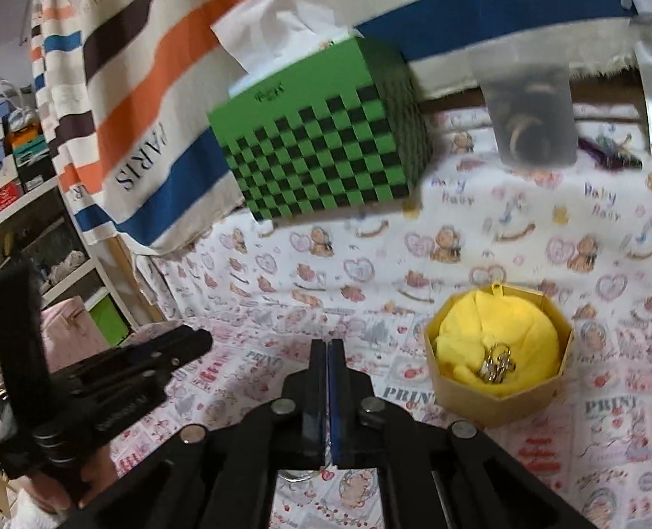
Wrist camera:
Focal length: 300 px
(1) How much depth separates pixel (298, 407) from pixel (356, 293)? (Unit: cm)
Solution: Pixel (356, 293) is 25.1 cm farther back.
(2) What's the as-the-crow-flies distance from pixel (87, 273) to pixel (95, 398)? (Unit: cm)
Solution: It's about 140.2 cm.
(3) Which is more close to camera, pixel (484, 59) or pixel (445, 434)?
Solution: Pixel (445, 434).
